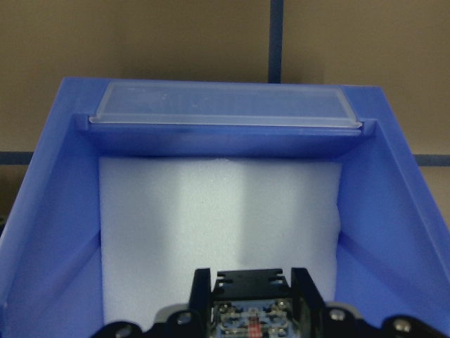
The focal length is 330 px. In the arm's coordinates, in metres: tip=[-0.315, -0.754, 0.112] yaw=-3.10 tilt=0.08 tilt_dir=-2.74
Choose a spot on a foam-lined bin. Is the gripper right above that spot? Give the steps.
Foam-lined bin: pixel (392, 253)
Going straight down, the gripper lands at: (250, 286)
Error right in the picture ≈ 0.081 m
Error up in the picture ≈ 0.008 m
Picture right, in the arm's axes = (cos(yaw), sin(yaw)) = (cos(-3.10), sin(-3.10)) = (-0.999, -0.042)
Picture up, in the arm's axes = (-sin(yaw), cos(yaw)) = (0.042, -0.999)
Move = error right × picture right + error up × picture up = 0.081 × (-0.999, -0.042) + 0.008 × (0.042, -0.999) = (-0.081, -0.011) m
Goal = tip + move = (-0.315, -0.754) + (-0.081, -0.011) = (-0.396, -0.765) m
Distance to move = √((-0.081)² + (-0.011)²) = 0.082 m
Lined up (within 0.02 m)? 0.082 ≥ 0.02, so no
